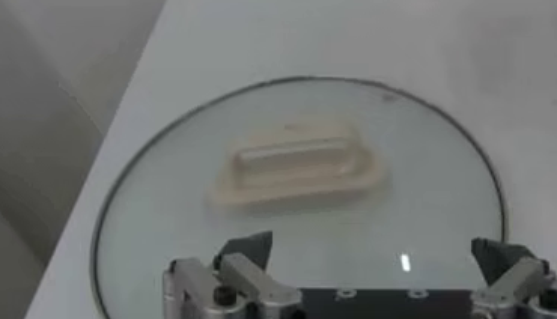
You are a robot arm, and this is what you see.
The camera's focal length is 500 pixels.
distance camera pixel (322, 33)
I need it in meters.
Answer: 0.510 meters
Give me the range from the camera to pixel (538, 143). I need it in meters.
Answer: 0.363 meters
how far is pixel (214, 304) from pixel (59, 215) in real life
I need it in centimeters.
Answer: 87.0 centimeters
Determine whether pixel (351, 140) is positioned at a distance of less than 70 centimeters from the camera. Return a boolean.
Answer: true
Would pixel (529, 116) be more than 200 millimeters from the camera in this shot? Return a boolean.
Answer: true
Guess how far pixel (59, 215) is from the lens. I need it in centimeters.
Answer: 94.7 centimeters
